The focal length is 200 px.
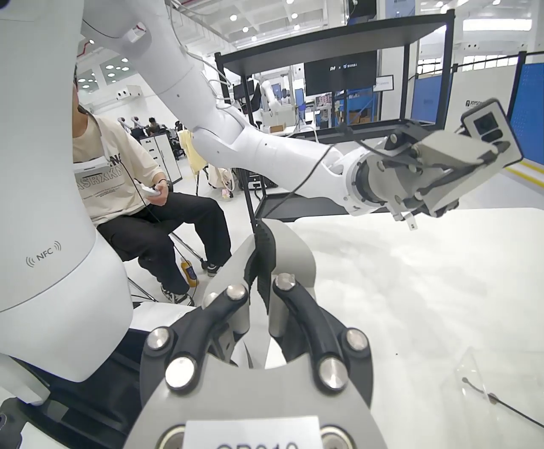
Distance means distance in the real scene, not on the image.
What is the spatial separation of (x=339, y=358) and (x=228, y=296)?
0.142ft

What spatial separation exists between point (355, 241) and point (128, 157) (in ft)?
3.335

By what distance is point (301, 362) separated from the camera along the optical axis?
0.062 m

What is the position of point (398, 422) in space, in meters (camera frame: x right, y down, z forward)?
(0.130, 0.191, 0.181)

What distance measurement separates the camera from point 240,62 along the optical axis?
73.0 cm

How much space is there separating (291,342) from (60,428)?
0.768 metres

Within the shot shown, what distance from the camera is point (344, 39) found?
0.661 meters

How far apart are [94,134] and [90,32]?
0.687 meters

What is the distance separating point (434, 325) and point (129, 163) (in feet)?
3.801

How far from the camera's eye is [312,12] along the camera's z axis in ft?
12.416

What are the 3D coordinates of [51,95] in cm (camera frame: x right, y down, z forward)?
(-21.6, -13.3, 18.1)

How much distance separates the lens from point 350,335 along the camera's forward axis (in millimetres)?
67

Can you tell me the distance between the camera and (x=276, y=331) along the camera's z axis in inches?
3.39

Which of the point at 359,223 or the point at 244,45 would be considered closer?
the point at 359,223

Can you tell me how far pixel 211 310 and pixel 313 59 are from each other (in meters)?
1.130

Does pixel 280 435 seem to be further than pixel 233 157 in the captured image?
No

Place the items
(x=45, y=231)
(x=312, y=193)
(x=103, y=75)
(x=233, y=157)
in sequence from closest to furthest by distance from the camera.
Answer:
(x=45, y=231) → (x=312, y=193) → (x=233, y=157) → (x=103, y=75)

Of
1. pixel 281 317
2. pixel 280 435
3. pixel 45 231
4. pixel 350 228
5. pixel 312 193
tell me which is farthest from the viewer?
pixel 350 228

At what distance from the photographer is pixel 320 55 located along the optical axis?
32.19 inches

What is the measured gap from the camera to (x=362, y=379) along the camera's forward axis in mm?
57

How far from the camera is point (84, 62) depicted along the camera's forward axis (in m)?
3.825

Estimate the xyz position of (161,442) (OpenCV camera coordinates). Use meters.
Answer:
(-0.025, 0.052, 0.045)

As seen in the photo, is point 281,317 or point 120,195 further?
point 120,195
